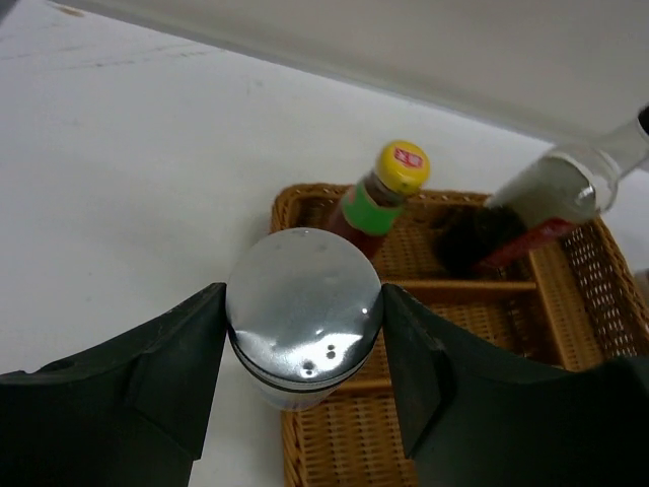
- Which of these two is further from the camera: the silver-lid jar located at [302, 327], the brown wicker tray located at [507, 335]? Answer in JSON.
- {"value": "brown wicker tray"}
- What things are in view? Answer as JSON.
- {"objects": ["container with a shiny silver top", "bottle with a yellow cap", "clear bottle with dark contents", "divided wicker basket", "white table", "black gripper fingers"]}
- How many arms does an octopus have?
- An octopus has eight arms.
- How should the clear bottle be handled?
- Grip it gently but firmly around the body and keep it upright so it doesn't tip or spill.
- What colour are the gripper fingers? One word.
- Black
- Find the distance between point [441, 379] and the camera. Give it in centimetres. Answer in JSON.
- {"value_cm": 8.0}
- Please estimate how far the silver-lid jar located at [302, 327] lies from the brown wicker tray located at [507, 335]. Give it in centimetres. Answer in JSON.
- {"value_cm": 37.2}
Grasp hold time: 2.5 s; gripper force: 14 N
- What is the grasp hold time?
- 2.5 s
